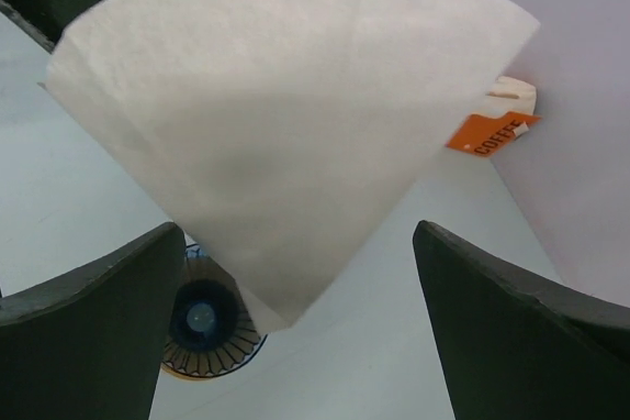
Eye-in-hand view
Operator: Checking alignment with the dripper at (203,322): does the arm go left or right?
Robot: Pretty sure it's left.
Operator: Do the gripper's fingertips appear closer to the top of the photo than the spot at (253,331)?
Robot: Yep.
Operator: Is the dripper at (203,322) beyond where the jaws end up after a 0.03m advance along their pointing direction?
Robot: yep
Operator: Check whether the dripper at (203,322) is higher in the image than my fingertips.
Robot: Nope.
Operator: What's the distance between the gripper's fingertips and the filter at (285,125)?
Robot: The filter at (285,125) is 5.4cm away.
